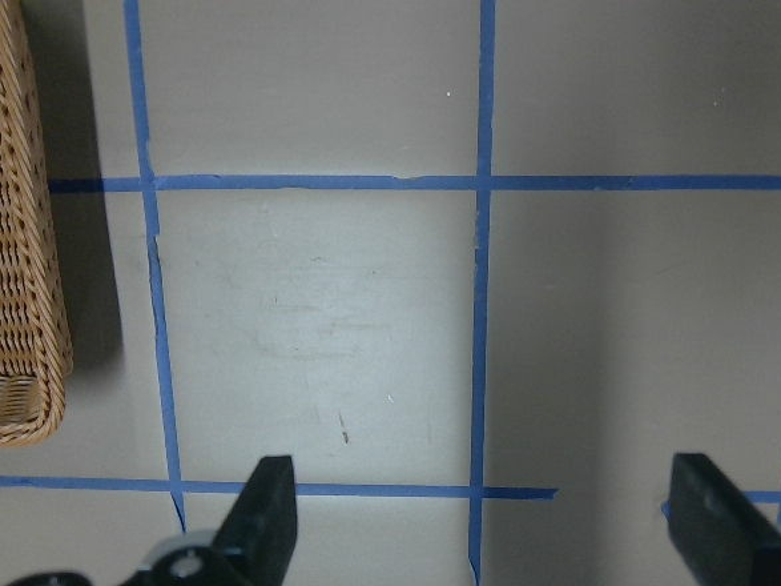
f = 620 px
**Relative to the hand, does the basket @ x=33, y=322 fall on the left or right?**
left

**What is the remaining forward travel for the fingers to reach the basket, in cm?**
24.2 centimetres

